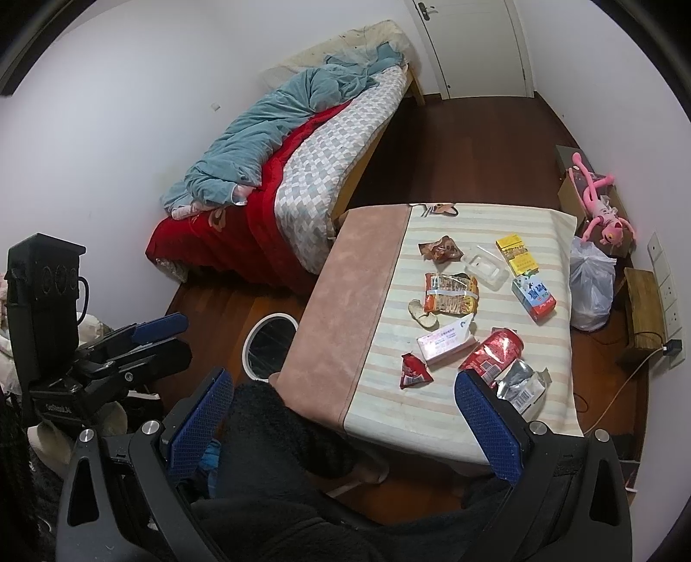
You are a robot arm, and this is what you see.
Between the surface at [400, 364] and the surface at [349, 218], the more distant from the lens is the surface at [349, 218].
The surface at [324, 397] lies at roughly 48.9 centimeters from the camera.
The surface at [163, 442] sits 6.7 centimeters from the camera.
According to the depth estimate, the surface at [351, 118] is 109.3 centimeters from the camera.
